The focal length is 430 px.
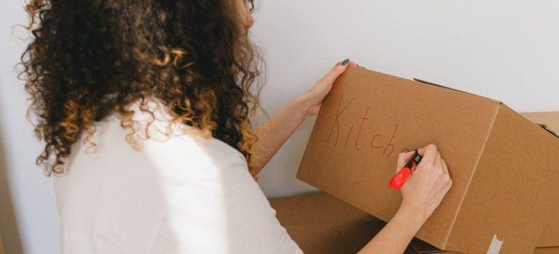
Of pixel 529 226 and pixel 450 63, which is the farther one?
pixel 450 63

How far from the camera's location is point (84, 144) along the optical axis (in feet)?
1.75

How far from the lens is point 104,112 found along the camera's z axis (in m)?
0.53

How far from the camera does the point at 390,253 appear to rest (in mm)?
646

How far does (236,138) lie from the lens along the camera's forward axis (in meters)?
0.66

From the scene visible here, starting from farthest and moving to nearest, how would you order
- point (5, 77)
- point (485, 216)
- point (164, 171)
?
point (5, 77), point (485, 216), point (164, 171)

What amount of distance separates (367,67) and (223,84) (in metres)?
0.54

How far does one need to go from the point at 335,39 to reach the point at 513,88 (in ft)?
1.66

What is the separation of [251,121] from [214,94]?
1.52 ft

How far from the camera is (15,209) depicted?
101 cm

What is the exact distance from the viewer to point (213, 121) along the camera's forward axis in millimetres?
596

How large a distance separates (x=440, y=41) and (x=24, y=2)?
91 cm

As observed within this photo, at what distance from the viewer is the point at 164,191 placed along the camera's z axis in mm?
497

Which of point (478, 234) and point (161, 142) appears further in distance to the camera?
point (478, 234)

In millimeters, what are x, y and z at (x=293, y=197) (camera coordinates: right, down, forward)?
(36, 182, 1107)

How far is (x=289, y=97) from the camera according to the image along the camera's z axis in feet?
3.41

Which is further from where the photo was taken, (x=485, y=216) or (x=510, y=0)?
(x=510, y=0)

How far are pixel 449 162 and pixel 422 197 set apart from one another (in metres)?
0.07

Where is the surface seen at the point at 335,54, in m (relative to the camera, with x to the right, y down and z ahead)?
(0.13, -0.17, 1.01)

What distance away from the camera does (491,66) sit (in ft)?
3.57

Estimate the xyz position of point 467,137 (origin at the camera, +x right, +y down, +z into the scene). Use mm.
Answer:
(280, 16, 641)

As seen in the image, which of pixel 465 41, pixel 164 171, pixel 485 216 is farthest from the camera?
pixel 465 41

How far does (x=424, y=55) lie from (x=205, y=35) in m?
0.68
